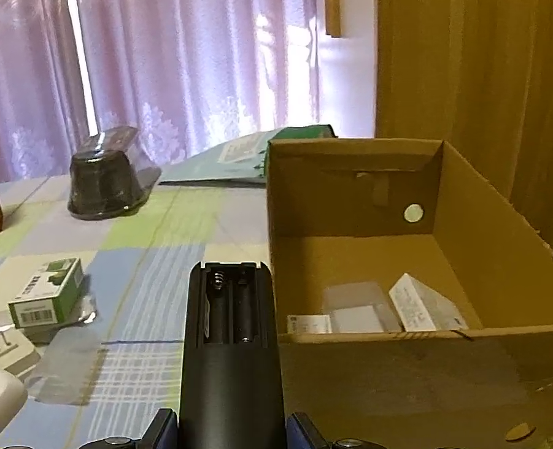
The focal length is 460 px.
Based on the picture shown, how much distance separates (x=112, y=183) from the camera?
2.094 feet

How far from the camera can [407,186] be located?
21.19 inches

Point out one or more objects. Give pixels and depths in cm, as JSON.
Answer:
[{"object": "brown cardboard box", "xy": [431, 373], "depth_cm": 23.8}, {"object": "slim matte-black remote", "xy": [231, 378], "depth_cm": 14.1}]

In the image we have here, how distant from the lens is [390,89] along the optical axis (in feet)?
2.482

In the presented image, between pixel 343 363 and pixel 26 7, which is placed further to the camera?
pixel 26 7

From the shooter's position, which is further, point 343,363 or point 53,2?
point 53,2

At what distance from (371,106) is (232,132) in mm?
891

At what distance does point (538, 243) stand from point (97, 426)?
1.241 feet

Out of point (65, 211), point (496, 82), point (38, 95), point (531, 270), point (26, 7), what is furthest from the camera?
point (38, 95)

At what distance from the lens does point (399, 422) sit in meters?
0.258

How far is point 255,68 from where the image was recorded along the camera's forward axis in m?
1.517

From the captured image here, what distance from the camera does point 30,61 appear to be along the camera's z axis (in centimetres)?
143.1

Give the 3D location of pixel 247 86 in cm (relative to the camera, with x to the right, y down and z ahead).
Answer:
(-9.4, -48.3, 155.1)

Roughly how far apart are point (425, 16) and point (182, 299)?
60.3 cm

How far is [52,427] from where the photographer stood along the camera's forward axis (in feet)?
1.039

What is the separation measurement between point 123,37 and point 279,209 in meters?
1.230

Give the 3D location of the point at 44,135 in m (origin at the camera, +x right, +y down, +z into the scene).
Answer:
(-0.858, -0.371, 1.565)

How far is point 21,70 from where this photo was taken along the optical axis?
144.0 cm
